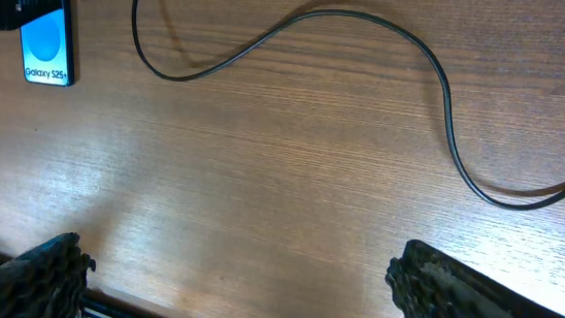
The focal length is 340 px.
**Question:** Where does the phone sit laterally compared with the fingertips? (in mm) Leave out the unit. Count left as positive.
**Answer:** +232

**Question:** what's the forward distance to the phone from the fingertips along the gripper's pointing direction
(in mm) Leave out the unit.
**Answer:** 317

